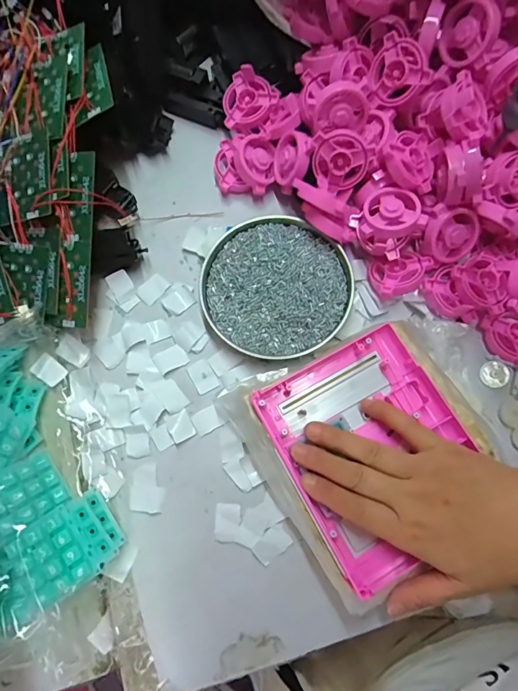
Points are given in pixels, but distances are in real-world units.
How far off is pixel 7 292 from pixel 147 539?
9.48 inches

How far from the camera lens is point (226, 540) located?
0.349m

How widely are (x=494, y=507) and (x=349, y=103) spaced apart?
1.092 ft

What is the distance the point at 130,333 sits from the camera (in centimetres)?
39.5

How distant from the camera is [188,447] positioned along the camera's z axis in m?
0.369

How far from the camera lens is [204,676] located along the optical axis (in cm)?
32.4

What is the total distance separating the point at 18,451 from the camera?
1.142ft

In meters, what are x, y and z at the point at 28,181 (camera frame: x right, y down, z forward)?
(-0.190, -0.136, 0.348)

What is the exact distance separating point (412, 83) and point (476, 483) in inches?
12.82

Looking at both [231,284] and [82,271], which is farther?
[231,284]

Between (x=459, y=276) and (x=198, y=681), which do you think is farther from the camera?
(x=459, y=276)

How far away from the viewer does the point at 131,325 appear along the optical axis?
39.8 centimetres

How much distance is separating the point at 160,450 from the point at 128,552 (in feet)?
0.277

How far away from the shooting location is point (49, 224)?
1.182 ft

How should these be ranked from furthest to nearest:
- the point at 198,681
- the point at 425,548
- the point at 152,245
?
1. the point at 152,245
2. the point at 198,681
3. the point at 425,548

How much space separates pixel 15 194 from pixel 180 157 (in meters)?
0.173

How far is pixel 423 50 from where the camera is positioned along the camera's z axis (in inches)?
13.88

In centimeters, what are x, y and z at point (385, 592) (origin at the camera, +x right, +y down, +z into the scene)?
(9.1, 17.6, 30.1)

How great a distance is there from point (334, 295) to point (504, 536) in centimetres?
22.0

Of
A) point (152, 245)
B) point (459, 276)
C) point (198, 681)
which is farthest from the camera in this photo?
point (152, 245)

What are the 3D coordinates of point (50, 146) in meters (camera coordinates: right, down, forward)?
(-0.171, -0.164, 0.347)

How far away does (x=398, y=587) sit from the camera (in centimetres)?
30.0

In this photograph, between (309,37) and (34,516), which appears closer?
(34,516)
